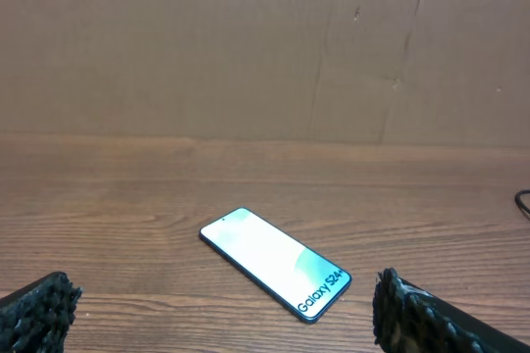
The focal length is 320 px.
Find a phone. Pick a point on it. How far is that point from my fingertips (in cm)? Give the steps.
Where the fingertips would meet: at (225, 289), depth ≈ 9.5 cm
Phone: at (300, 278), depth ≈ 31.0 cm
Ahead = object depth - fingertip depth = 31.0 - 9.5 = 21.5 cm
Right of the fingertips ≈ 7.1 cm
Down from the fingertips ≈ 6.6 cm
Total distance = sqrt(ahead^2 + right^2 + down^2) = sqrt(21.5^2 + 7.1^2 + 6.6^2) = 23.6 cm
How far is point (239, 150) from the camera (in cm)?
58.1
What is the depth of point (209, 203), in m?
0.431
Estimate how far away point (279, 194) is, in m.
0.457
